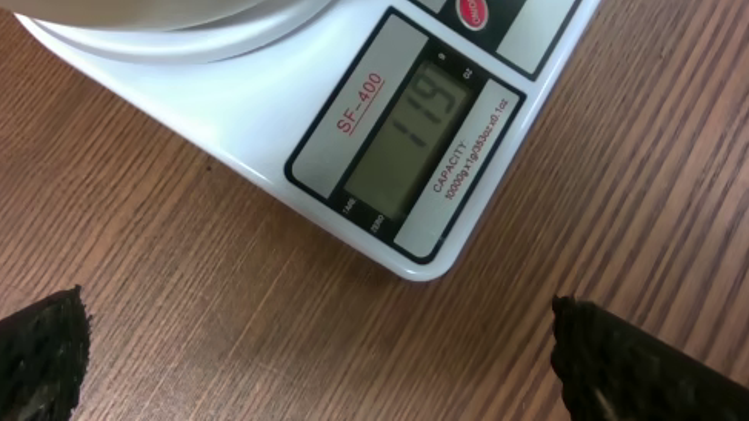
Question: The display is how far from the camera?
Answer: 16.4 cm

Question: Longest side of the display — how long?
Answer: 5.0 cm

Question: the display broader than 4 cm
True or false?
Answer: false

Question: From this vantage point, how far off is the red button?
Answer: 17.2 cm

